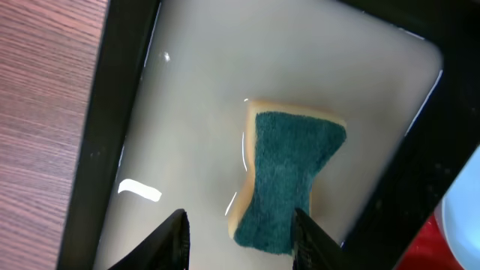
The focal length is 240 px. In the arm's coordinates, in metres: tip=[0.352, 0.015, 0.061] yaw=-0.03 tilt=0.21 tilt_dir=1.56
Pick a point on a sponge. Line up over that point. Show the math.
Sponge: pixel (295, 135)
Spot straight below the gripper: (239, 160)
Error right in the picture ≈ 0.030 m
Error up in the picture ≈ 0.025 m
Picture right, in the arm's axes = (cos(yaw), sin(yaw)) = (cos(-0.03), sin(-0.03)) = (1.000, -0.030)
Picture up, in the arm's axes = (-sin(yaw), cos(yaw)) = (0.030, 1.000)
Move = error right × picture right + error up × picture up = 0.030 × (1.000, -0.030) + 0.025 × (0.030, 1.000) = (0.031, 0.024) m
Goal = tip + move = (0.352, 0.015) + (0.031, 0.024) = (0.383, 0.039) m
Length of the move = √(0.031² + 0.024²) = 0.039 m
Lined up to begin with (within 0.02 m)? 0.039 ≥ 0.02, so no
